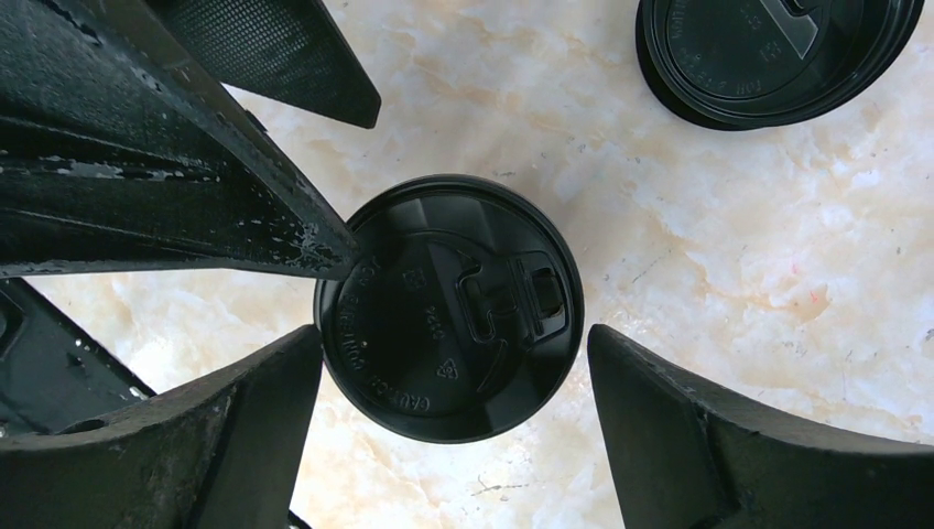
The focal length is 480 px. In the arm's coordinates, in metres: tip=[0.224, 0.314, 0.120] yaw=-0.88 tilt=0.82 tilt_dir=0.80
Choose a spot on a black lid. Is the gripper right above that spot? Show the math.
Black lid: pixel (448, 320)
Going straight down, the gripper lands at: (454, 333)
Gap right in the picture ~ -0.001 m
Gap up in the picture ~ 0.006 m
Picture right, in the arm's axes = (cos(yaw), sin(yaw)) = (cos(-0.88), sin(-0.88)) = (0.637, -0.771)
Picture up, in the arm's axes = (-sin(yaw), cos(yaw)) = (0.771, 0.637)
Move = gap right * picture right + gap up * picture up = -0.001 * (0.637, -0.771) + 0.006 * (0.771, 0.637) = (0.004, 0.005) m
New position = tip + move = (0.224, 0.314) + (0.004, 0.005) = (0.228, 0.319) m
Distance to move = sqrt(0.004**2 + 0.005**2) = 0.006 m
Lined up (within 0.02 m)? 0.006 < 0.02, so yes
